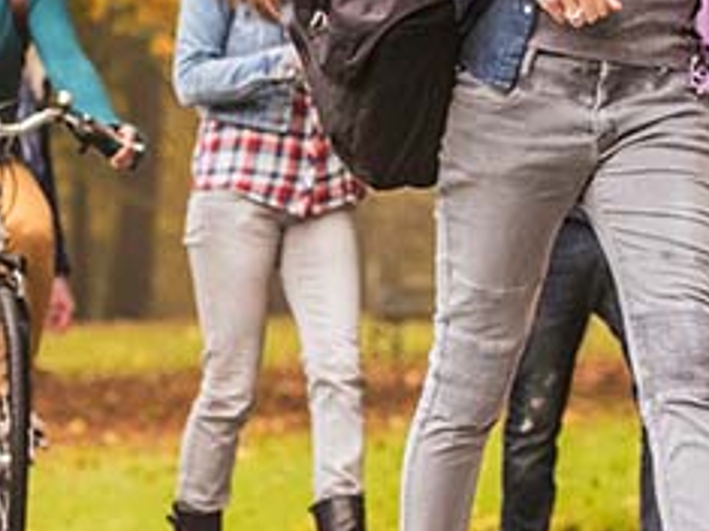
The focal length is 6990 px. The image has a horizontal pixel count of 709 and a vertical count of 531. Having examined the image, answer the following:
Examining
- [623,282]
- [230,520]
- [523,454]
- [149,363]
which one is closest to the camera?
[623,282]

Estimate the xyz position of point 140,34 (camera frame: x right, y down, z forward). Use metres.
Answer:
(-2.11, -2.28, 68.99)

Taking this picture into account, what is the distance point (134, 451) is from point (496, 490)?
22.7 feet

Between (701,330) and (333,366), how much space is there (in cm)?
681

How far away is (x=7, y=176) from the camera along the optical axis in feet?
66.7

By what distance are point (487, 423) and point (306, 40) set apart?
0.81m

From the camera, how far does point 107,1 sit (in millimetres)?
52865

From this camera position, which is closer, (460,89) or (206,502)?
(460,89)

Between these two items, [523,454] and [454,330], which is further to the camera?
[523,454]

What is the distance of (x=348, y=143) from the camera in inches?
519

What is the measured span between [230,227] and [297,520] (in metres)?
11.7

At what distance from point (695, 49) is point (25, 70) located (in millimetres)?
7748

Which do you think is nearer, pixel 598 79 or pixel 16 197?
pixel 598 79

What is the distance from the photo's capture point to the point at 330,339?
19587 mm

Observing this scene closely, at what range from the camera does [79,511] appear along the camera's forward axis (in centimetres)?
3310

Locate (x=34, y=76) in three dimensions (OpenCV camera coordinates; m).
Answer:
(-0.96, -0.57, 21.03)

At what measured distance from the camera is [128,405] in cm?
4998

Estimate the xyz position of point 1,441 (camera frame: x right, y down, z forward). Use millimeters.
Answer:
(-961, 481, 19069)

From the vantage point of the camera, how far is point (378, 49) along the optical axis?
1297 centimetres

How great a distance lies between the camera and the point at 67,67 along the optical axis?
65.7 feet

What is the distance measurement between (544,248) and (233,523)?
58.1 feet

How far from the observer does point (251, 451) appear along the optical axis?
40503mm

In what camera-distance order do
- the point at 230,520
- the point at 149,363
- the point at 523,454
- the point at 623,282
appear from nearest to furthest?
the point at 623,282 → the point at 523,454 → the point at 230,520 → the point at 149,363
